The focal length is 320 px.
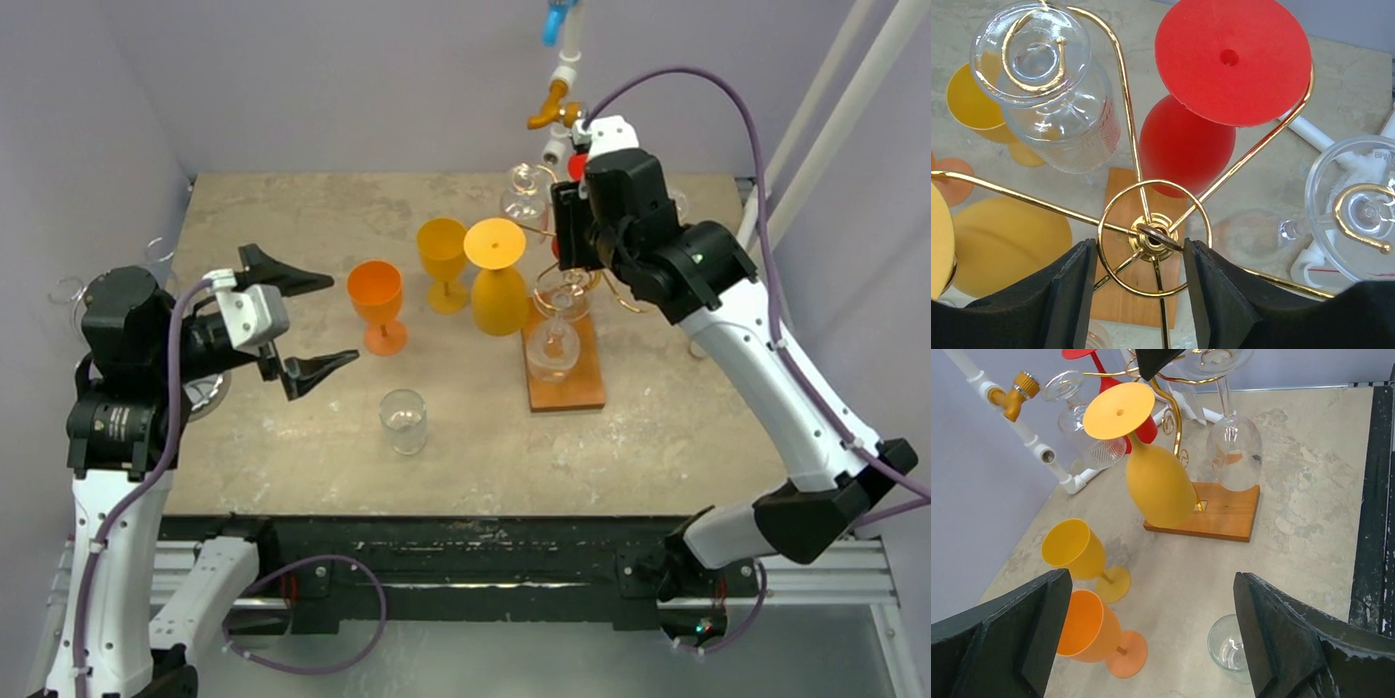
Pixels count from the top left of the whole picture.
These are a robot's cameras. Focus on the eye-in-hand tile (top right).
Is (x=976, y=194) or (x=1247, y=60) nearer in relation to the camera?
(x=1247, y=60)

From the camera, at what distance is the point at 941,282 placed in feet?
0.390

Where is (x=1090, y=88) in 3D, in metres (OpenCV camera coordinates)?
(-0.037, -0.044, 0.160)

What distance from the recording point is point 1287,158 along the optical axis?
52.2 cm

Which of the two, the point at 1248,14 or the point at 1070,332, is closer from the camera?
the point at 1070,332

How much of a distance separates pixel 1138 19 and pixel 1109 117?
1.406 feet

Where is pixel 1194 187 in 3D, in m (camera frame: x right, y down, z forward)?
(0.025, 0.010, 0.256)

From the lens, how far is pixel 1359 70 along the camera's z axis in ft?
1.899

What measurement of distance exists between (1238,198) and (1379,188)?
0.349 metres

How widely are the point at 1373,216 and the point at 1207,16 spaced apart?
122mm

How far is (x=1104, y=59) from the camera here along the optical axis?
0.525 m

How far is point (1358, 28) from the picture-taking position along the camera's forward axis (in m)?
0.554

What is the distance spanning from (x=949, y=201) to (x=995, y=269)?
0.319 meters

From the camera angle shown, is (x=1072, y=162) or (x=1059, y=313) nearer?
(x=1059, y=313)

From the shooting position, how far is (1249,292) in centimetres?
7.6

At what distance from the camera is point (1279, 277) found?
0.475 metres

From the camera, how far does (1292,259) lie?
48.4cm
